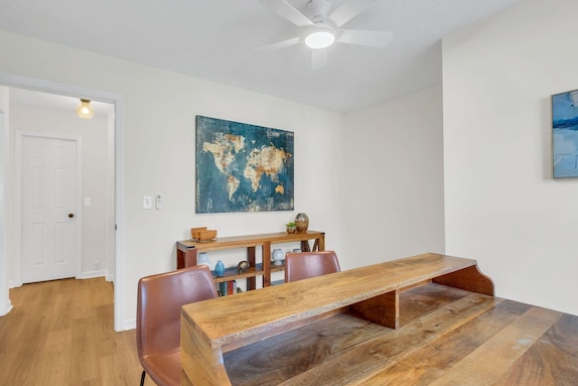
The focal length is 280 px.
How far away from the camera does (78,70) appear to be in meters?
2.35

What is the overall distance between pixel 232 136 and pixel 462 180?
2.23m

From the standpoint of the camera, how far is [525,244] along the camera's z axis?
1845mm

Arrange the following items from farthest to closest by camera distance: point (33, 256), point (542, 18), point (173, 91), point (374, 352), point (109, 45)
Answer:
point (33, 256) → point (173, 91) → point (109, 45) → point (542, 18) → point (374, 352)

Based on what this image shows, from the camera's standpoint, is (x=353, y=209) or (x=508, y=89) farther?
(x=353, y=209)

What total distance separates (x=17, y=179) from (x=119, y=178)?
7.99ft

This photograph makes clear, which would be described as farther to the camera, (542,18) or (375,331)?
(542,18)

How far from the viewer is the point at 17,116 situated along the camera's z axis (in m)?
3.74

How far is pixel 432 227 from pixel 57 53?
3900 mm

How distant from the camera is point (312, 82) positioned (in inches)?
121

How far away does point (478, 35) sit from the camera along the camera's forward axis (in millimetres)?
2069

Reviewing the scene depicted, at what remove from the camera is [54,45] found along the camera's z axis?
226 cm

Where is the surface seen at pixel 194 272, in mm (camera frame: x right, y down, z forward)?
(-478, 404, 1418)

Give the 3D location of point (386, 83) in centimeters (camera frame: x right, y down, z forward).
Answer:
(105, -119, 310)

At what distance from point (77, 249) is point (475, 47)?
526 centimetres

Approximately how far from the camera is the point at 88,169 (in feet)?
13.8

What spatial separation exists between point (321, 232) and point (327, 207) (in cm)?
53

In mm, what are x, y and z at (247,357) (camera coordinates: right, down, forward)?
(-136, 534, 909)

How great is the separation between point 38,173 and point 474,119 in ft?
17.0

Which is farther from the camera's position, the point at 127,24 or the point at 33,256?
the point at 33,256

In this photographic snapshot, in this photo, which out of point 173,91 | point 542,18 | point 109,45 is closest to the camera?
point 542,18

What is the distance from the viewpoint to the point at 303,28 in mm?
2103

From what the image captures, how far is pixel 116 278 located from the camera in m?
2.49
